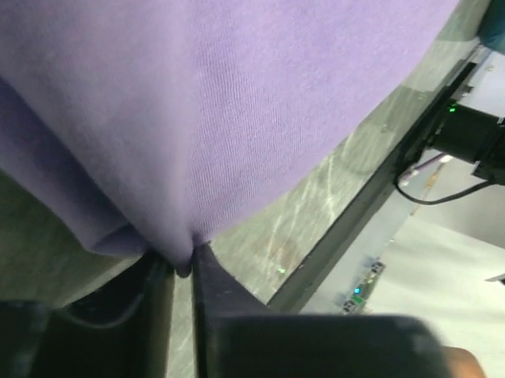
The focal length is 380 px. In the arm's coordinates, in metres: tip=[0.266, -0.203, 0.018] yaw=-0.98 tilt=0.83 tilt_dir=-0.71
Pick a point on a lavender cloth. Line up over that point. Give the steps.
Lavender cloth: at (157, 99)
Spot straight below the gripper: (163, 227)
Gap right in the image: about -0.016 m
Gap up in the image: about 0.068 m
Image right, in the arm's axes = (cos(yaw), sin(yaw)) = (cos(-0.98), sin(-0.98)) = (0.557, -0.830)
Image up, in the arm's axes = (-sin(yaw), cos(yaw)) = (0.830, 0.557)
Move = gap right * image right + gap up * image up = -0.016 * (0.557, -0.830) + 0.068 * (0.830, 0.557) = (0.048, 0.051) m
New position = tip + move = (0.266, -0.203) + (0.048, 0.051) = (0.314, -0.152) m
Length of the move = sqrt(0.048^2 + 0.051^2) = 0.070 m
Lined up to begin with (within 0.02 m)? 0.070 >= 0.02, so no
